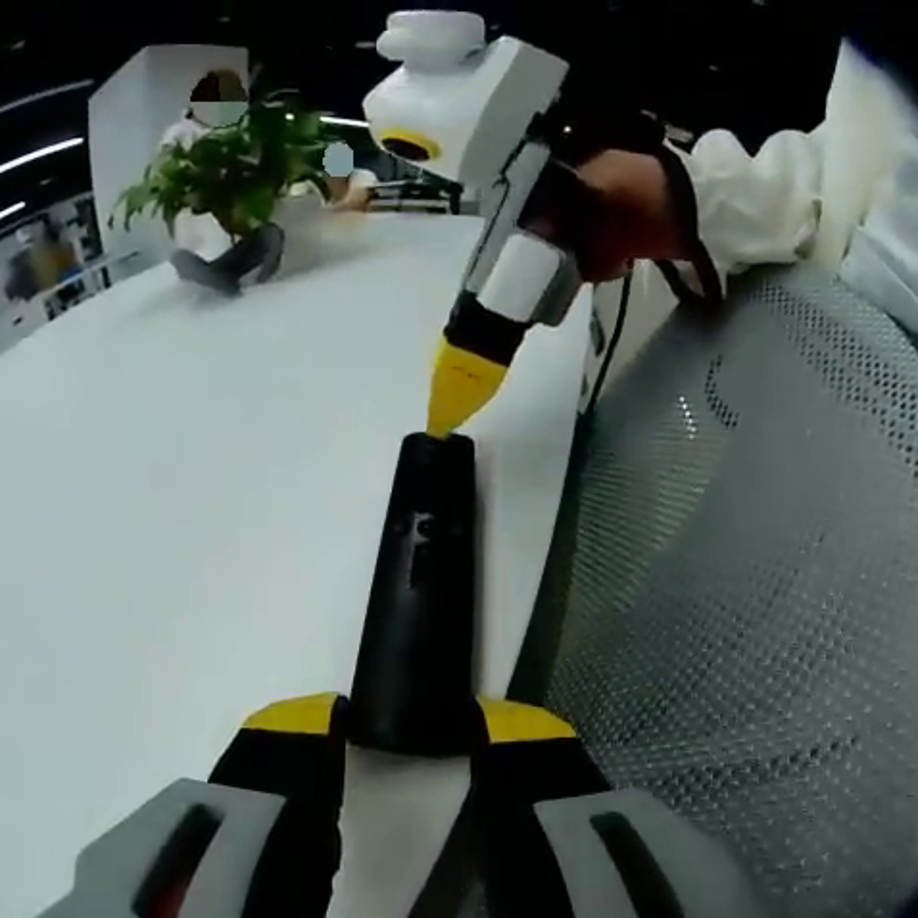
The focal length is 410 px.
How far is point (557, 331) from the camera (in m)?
0.35
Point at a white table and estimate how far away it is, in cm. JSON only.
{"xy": [123, 500], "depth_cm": 18.9}
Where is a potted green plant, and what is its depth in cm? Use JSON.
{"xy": [223, 177], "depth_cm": 40.9}
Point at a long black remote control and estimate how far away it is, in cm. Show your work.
Pixel: (415, 586)
Opposite edges: (369, 594), (476, 596)
Span in the image = sqrt((476 - 369)^2 + (596 - 594)^2) = 107 px
Real span: about 3.7 cm
Distance = focal length * real span / span in the image = 410 * 3.7 / 107 = 14.2 cm
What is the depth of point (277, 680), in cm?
12.5
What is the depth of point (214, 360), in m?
0.31
